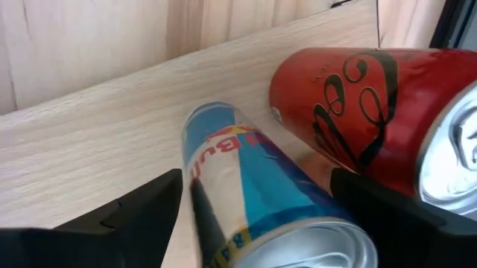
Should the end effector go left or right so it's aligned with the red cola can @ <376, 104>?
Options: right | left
right
